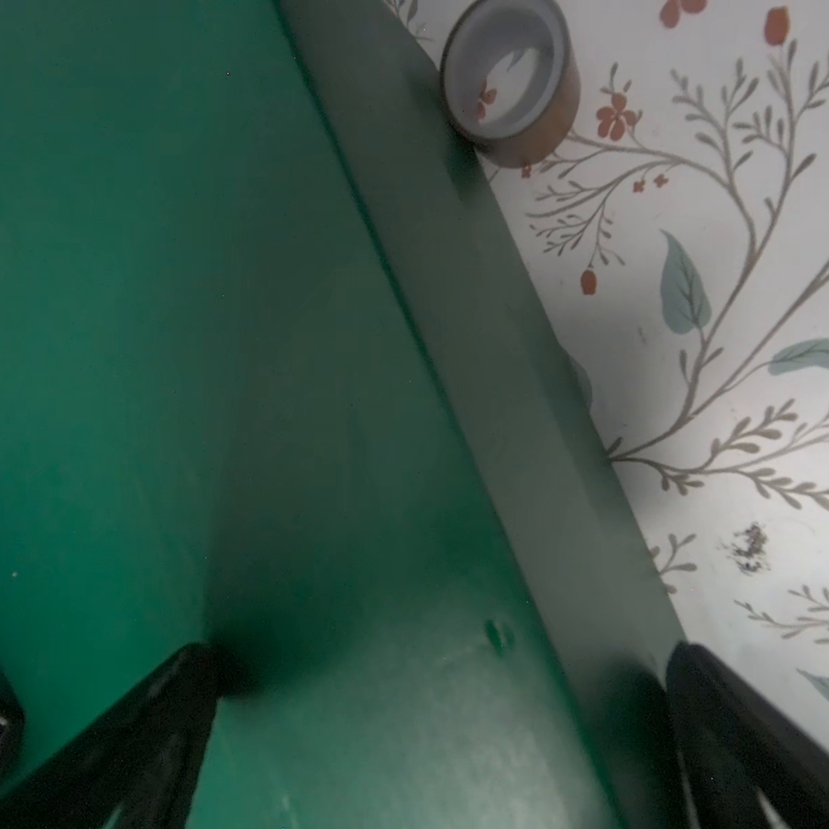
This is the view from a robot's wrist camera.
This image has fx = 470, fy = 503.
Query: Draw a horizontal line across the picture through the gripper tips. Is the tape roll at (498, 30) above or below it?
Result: The tape roll at (498, 30) appears above the gripper tips in the picture.
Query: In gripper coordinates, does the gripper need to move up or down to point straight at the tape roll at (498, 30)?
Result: You'd move up.
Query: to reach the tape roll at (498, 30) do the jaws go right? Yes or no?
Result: yes
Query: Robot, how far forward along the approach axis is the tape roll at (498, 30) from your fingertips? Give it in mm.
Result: Something like 134mm.
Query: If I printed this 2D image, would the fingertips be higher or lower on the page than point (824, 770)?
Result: In the 2D image, the fingertips appear higher than point (824, 770).
